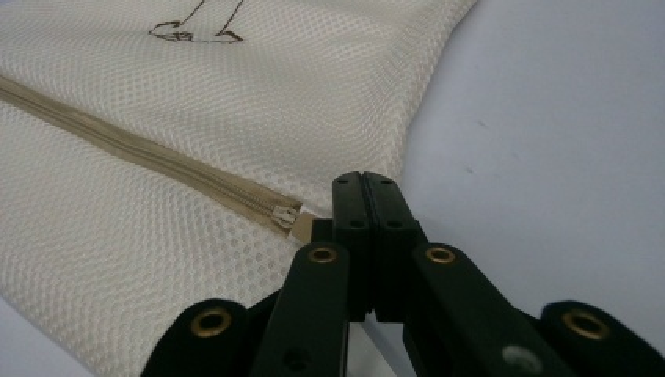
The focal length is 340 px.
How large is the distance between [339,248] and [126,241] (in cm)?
8.4

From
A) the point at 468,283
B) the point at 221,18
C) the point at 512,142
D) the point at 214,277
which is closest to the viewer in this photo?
the point at 468,283

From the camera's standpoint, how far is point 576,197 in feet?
0.438

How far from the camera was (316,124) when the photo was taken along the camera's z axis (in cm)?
14.8

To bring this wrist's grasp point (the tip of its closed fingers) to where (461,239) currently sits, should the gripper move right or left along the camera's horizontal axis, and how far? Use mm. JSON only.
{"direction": "right", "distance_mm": 40}

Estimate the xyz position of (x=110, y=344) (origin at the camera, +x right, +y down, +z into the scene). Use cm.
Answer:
(-6.1, 4.3, 9.3)

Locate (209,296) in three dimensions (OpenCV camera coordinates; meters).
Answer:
(-0.035, 0.031, 0.097)

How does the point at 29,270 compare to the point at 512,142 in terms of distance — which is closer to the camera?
the point at 29,270

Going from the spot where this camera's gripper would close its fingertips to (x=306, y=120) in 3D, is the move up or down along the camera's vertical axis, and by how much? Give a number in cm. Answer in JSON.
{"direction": "up", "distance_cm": 3.7}

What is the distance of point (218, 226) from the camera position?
107mm

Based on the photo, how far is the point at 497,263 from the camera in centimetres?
12.3

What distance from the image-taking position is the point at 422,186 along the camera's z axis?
142 millimetres

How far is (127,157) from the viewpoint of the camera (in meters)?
0.148

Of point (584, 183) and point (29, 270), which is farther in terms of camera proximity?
point (584, 183)

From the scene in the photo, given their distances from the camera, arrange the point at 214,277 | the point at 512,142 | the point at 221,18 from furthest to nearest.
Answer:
the point at 221,18
the point at 512,142
the point at 214,277

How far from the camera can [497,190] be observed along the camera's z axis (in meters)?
0.138

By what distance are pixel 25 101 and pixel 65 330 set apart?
143 mm

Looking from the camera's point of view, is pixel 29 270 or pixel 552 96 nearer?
pixel 29 270

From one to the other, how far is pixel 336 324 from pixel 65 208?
136 millimetres

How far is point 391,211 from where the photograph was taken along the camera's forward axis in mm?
81

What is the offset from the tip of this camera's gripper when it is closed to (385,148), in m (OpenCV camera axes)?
(0.011, -0.022, 0.018)

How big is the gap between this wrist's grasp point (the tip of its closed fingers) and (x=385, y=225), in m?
0.037

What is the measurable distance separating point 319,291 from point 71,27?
255 mm

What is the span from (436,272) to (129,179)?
0.127 metres

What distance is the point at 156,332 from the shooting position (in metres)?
0.094

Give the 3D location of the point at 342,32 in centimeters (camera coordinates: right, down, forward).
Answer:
(0.6, -8.3, 18.1)

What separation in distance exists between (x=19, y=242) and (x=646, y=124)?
26.0cm
